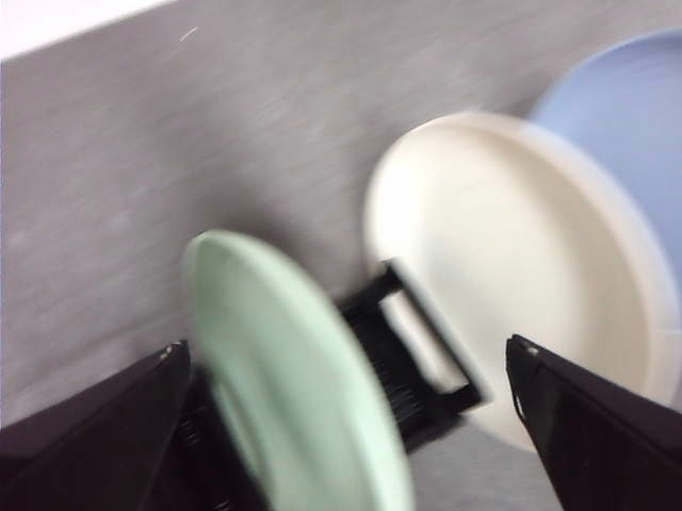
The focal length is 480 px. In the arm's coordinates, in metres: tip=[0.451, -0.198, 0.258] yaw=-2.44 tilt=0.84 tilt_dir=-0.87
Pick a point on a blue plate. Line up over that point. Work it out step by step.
Blue plate: at (629, 128)
Going straight down, the gripper lands at: (348, 398)
Offset right in the picture: about 0.194 m
Offset up in the picture: about 0.196 m
Picture right, in the arm's axes = (cos(yaw), sin(yaw)) = (cos(-2.44), sin(-2.44)) = (-0.764, -0.645)
Picture up, in the arm's axes = (-sin(yaw), cos(yaw)) = (0.645, -0.764)
Move = offset right * picture right + offset up * picture up = 0.194 * (-0.764, -0.645) + 0.196 * (0.645, -0.764) = (-0.022, -0.275) m
Goal = tip + move = (0.451, -0.198) + (-0.022, -0.275) = (0.429, -0.473) m
Length of the move = sqrt((-0.022)^2 + (-0.275)^2) = 0.276 m
Lined up to begin with (within 0.02 m)? 0.276 >= 0.02, so no
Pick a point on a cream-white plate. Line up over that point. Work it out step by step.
Cream-white plate: at (512, 267)
Going straight down, the gripper lands at: (348, 398)
Offset right in the picture: about 0.096 m
Offset up in the picture: about 0.088 m
Picture right, in the arm's axes = (cos(yaw), sin(yaw)) = (cos(-2.44), sin(-2.44)) = (-0.764, -0.645)
Picture up, in the arm's axes = (-sin(yaw), cos(yaw)) = (0.645, -0.764)
Move = offset right * picture right + offset up * picture up = 0.096 * (-0.764, -0.645) + 0.088 * (0.645, -0.764) = (-0.017, -0.129) m
Goal = tip + move = (0.451, -0.198) + (-0.017, -0.129) = (0.434, -0.327) m
Length of the move = sqrt((-0.017)^2 + (-0.129)^2) = 0.130 m
Lined up to begin with (within 0.02 m)? 0.130 >= 0.02, so no
